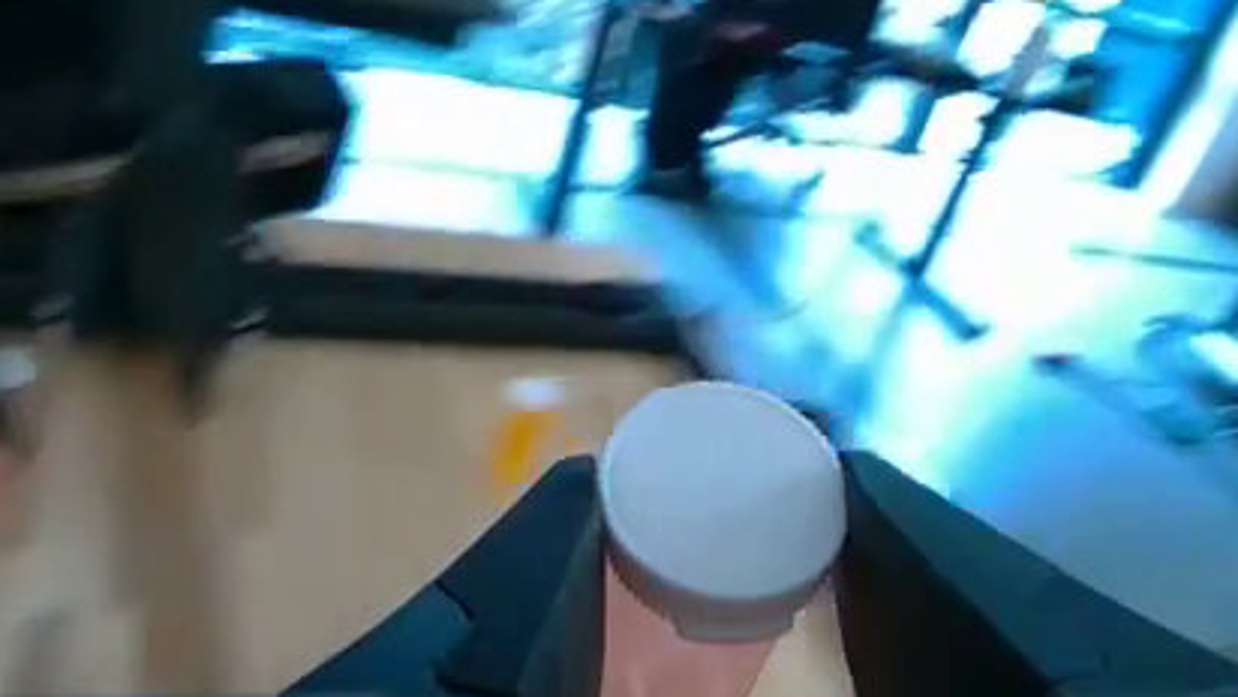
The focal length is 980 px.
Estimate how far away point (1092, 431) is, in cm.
279.4
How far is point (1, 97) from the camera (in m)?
0.257
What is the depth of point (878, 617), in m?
0.086
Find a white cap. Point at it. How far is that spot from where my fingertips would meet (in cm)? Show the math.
Where the fingertips would meet: at (728, 493), depth ≈ 10.9 cm
White cap: at (722, 494), depth ≈ 9.8 cm
Ahead = object depth − fingertip depth = 9.8 − 10.9 = -1.1 cm
Right of the fingertips ≈ -0.2 cm
Down from the fingertips ≈ -0.2 cm
Total distance = √(ahead² + right² + down²) = √((-1.1)² + (-0.2)² + (-0.2)²) = 1.1 cm
